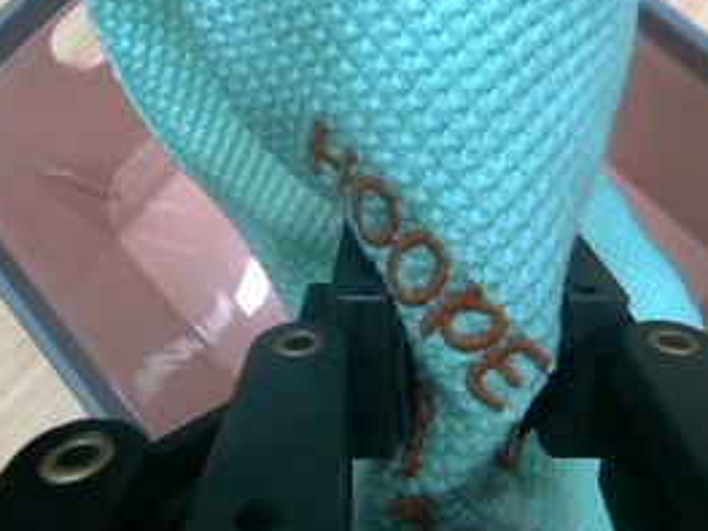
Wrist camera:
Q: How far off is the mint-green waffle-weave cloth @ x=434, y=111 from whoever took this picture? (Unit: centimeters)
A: 7.2 cm
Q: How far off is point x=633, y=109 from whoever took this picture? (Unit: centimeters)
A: 20.5 cm
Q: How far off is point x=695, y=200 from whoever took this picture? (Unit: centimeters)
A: 21.0 cm
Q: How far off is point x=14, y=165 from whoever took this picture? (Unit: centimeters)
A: 23.8 cm
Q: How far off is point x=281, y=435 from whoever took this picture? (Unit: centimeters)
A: 6.2 cm
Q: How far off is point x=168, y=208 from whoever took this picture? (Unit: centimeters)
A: 28.5 cm
